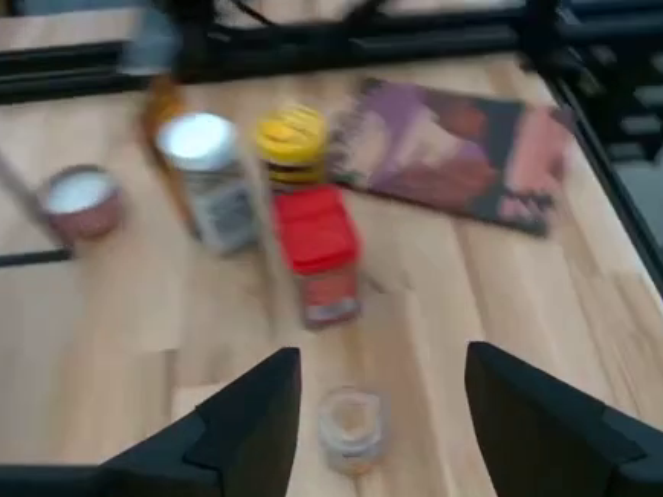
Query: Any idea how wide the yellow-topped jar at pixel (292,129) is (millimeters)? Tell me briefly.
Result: Approximately 46 mm.
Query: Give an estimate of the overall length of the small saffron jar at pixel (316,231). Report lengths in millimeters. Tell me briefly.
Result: 94 mm or so.
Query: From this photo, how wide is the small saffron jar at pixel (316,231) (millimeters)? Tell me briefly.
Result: About 45 mm.
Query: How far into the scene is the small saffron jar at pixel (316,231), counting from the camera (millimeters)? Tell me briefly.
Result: Around 314 mm.
